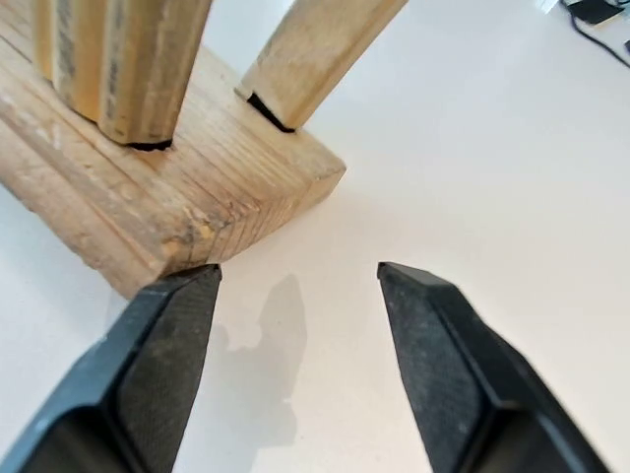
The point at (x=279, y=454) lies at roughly 11.0 cm from the camera.
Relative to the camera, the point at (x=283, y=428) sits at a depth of 11.6 cm.
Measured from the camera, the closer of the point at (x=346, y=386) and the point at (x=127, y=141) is the point at (x=127, y=141).
